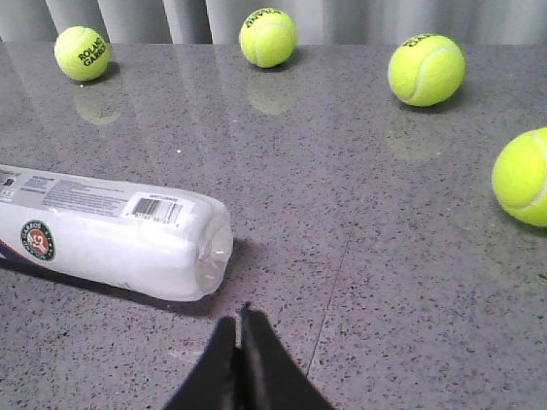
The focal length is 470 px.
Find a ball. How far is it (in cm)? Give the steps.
Pixel: (427, 64)
Edges: (426, 34), (426, 106)
Span in the image = 106 - 34 = 72 px
Actual span: about 6.2 cm
Depth = focal length * actual span / span in the image = 470 * 6.2 / 72 = 40.5 cm
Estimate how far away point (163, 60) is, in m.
0.664
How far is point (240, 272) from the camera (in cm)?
33.3
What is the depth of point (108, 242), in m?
0.289
